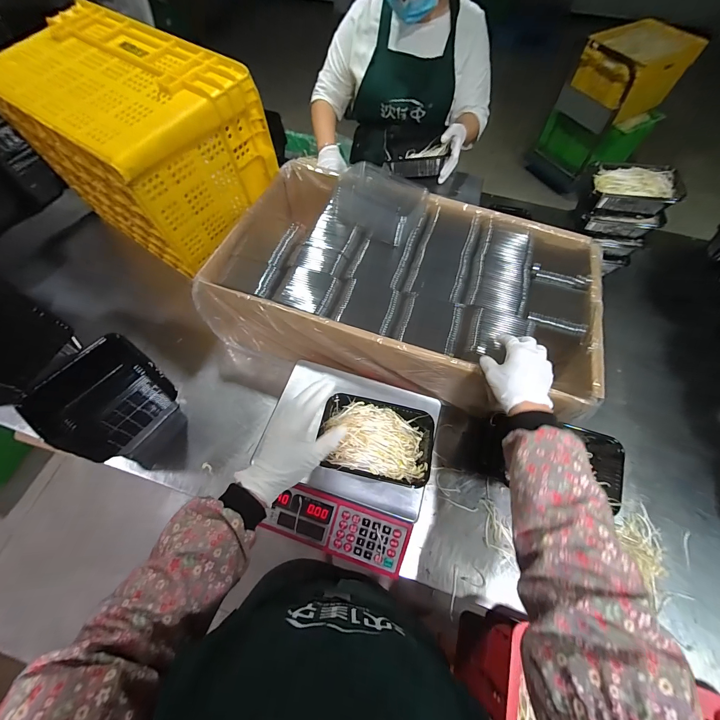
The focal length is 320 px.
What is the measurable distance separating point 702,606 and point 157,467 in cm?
101.7

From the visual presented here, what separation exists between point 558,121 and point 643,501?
8.344 ft

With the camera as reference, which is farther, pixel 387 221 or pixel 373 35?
pixel 373 35

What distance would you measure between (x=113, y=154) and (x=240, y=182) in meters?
0.263

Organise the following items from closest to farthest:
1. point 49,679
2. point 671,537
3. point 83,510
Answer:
point 49,679 < point 671,537 < point 83,510

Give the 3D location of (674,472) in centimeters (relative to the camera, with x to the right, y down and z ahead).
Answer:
(62.5, 22.4, 62.8)

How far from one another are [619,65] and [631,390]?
2051 millimetres

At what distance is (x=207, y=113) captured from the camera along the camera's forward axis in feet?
1.930

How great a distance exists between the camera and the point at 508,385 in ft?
1.407

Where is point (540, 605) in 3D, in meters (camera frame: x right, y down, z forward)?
(0.169, 0.230, 0.296)

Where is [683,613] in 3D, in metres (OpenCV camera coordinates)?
(0.554, 0.433, 0.540)

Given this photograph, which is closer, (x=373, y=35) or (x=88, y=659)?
(x=88, y=659)

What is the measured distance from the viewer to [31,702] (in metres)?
0.234

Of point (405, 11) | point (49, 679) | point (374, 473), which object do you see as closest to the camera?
point (49, 679)

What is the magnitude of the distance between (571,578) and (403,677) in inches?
7.04

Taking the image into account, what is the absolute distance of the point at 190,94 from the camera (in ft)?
1.946

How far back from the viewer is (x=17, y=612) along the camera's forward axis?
111.4cm

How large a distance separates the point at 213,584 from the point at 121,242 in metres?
0.978

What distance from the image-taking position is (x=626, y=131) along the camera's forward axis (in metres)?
1.966

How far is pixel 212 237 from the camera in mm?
763

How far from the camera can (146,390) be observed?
0.557 metres

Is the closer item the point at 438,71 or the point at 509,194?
the point at 438,71

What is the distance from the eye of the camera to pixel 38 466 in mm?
1354
